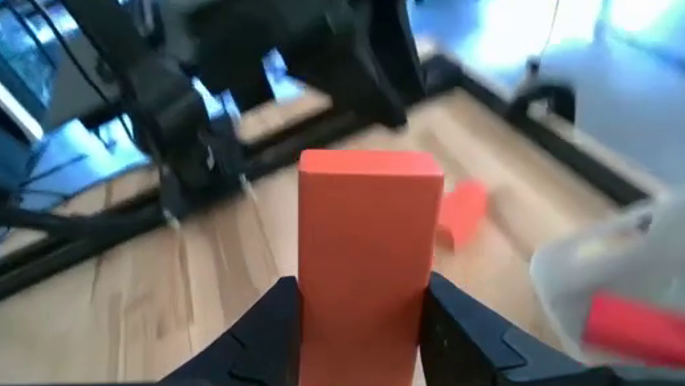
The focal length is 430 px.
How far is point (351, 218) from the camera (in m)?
0.090
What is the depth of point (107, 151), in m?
0.783
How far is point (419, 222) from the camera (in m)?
0.089
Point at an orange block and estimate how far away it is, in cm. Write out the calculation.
Position in the image: (368, 190)
Opposite edges: (298, 270), (428, 274)
Span in pixels = sqrt((428 - 298)^2 + (274 - 270)^2) = 130 px
Real span ≈ 2.8 cm
Depth = focal length * real span / span in pixels = 430 * 2.8 / 130 = 9.3 cm
